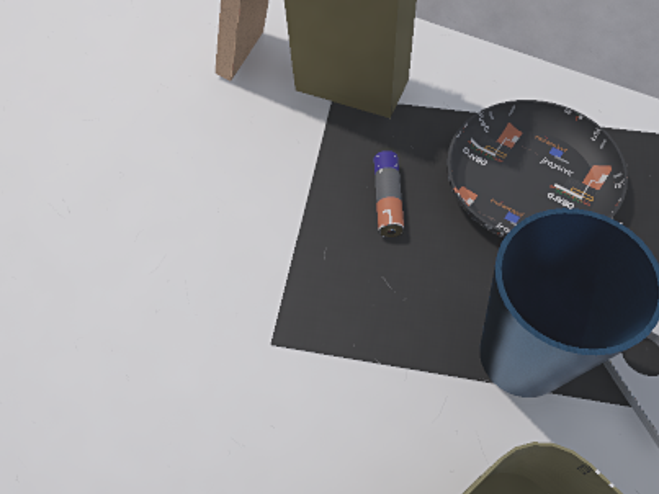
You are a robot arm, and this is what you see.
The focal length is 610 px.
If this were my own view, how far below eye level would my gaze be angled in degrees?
60
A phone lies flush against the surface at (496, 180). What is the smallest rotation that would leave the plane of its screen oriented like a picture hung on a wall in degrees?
90
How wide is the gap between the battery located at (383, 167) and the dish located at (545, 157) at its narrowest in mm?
35
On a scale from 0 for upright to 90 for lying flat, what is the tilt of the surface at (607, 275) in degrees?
6
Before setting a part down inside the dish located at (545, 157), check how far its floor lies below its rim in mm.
18
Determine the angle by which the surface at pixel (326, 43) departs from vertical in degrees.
0
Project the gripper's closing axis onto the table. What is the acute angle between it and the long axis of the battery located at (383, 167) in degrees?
89
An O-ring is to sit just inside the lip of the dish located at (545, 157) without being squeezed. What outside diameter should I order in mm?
123
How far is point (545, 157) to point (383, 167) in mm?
127
